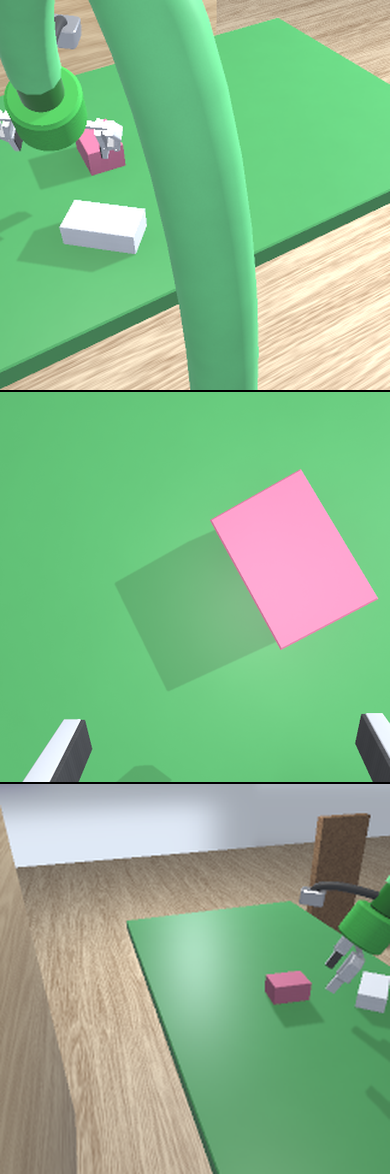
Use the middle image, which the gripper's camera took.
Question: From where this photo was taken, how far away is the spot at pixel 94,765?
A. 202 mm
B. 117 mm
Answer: A. 202 mm

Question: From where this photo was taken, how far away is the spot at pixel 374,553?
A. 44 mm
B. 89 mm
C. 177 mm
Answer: C. 177 mm

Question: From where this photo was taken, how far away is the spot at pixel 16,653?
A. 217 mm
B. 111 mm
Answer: A. 217 mm

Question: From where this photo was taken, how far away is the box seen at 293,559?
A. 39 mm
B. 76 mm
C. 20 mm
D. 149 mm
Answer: D. 149 mm

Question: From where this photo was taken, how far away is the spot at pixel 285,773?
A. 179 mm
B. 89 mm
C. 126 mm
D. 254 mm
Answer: A. 179 mm

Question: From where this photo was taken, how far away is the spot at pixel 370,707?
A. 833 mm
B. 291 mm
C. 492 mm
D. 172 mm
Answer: D. 172 mm

